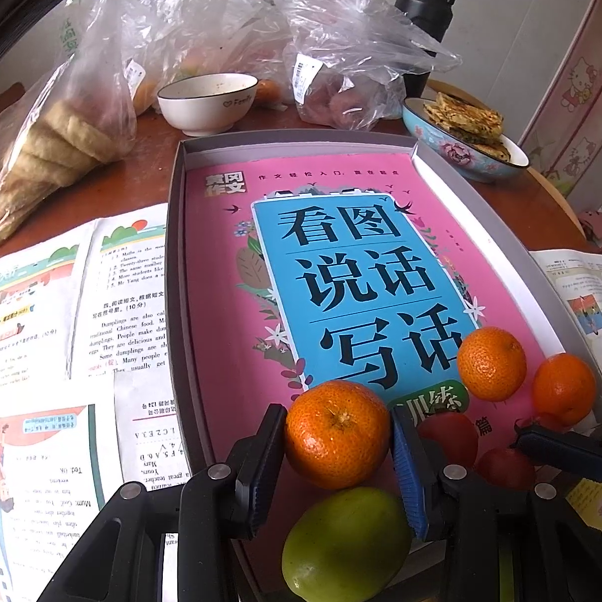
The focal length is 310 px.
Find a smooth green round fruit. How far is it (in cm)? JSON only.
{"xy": [346, 545], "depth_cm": 7.6}
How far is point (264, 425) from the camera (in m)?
0.101
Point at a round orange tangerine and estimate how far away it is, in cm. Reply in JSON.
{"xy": [338, 434], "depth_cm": 9.7}
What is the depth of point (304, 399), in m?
0.107
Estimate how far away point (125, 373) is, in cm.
13.1
